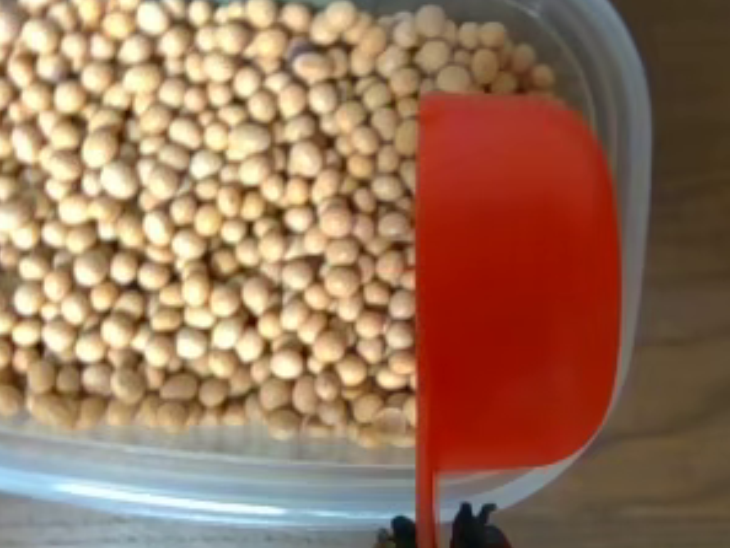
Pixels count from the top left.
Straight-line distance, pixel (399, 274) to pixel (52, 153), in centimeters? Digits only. 7.6
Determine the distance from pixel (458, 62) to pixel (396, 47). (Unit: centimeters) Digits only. 1.4
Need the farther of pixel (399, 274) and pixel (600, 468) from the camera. pixel (600, 468)
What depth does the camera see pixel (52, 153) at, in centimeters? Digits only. 17.1
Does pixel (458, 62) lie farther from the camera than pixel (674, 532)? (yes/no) No.
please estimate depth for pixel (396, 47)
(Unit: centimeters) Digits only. 17.4
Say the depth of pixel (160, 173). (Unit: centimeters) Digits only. 17.1
